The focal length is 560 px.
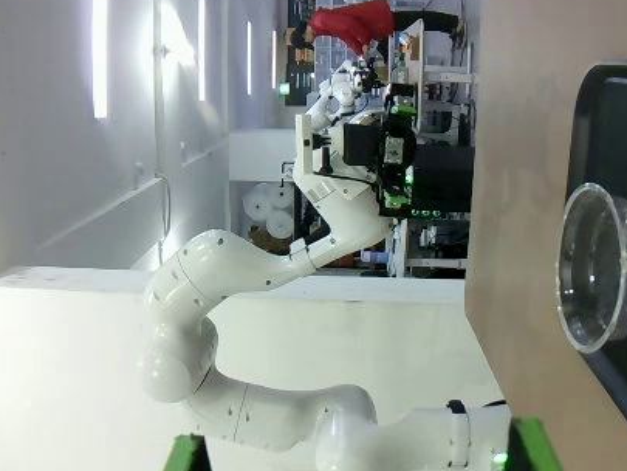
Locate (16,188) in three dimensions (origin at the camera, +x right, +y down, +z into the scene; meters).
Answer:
(-1.332, -0.226, 2.230)

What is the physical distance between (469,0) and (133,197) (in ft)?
10.141

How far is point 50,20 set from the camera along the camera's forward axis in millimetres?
2427

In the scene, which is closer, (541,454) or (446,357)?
(541,454)

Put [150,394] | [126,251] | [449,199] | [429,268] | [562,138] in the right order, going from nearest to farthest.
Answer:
[562,138], [150,394], [449,199], [429,268], [126,251]

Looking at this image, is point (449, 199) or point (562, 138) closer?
point (562, 138)

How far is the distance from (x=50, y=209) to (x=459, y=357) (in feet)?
6.646

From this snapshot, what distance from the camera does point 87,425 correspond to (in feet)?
6.582

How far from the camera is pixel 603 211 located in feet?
0.928

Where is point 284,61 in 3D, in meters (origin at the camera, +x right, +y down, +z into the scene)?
(-0.378, -2.240, 6.853)

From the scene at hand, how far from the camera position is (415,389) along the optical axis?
1.990 metres

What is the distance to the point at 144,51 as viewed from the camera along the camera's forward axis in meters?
3.753

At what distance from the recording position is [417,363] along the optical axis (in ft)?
6.463

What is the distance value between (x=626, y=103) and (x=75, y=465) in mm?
2359

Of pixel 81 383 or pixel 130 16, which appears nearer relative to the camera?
pixel 81 383

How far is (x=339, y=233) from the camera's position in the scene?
806 millimetres

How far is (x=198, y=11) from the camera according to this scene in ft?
16.315

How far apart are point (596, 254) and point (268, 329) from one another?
5.706ft

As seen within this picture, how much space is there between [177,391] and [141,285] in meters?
1.293

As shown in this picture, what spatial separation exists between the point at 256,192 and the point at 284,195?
0.337 meters

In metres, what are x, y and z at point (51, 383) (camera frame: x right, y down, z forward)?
(-1.040, 0.574, 1.965)

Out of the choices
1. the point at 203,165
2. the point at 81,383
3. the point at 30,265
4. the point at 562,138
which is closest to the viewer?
the point at 562,138

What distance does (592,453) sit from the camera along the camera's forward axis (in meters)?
0.449
